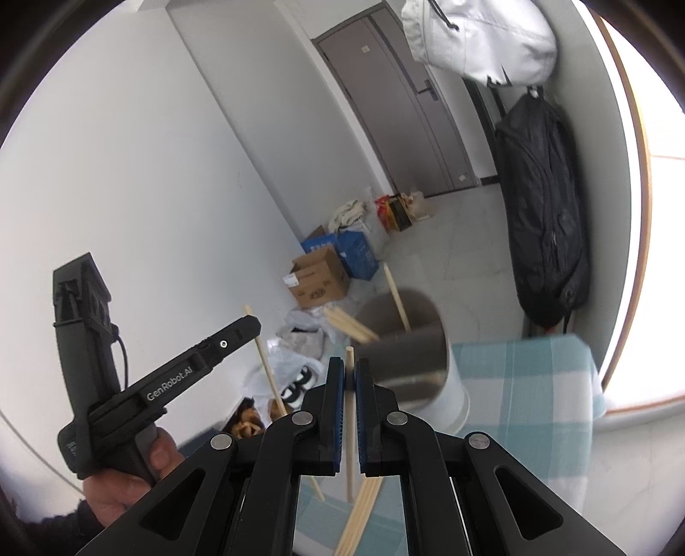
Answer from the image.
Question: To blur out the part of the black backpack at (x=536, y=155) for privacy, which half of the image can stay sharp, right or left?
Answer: left

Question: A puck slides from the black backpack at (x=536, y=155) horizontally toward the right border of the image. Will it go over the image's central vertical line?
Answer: no

